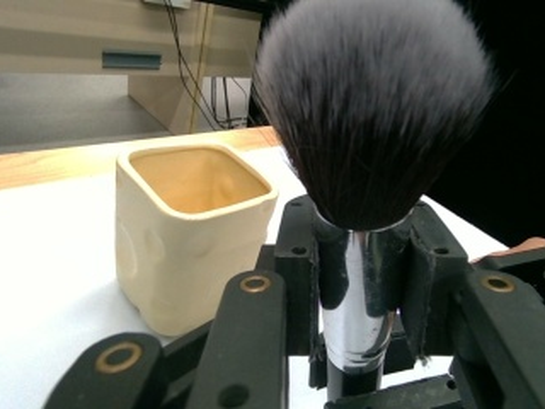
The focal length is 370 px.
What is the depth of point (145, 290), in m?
0.233
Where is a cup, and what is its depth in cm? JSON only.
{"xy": [195, 198], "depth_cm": 28.6}
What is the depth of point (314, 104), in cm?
6.3
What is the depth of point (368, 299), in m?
0.086
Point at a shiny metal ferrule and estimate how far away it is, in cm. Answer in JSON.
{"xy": [360, 254], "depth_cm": 8.1}
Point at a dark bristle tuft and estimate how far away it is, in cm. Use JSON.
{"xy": [373, 84], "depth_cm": 6.0}
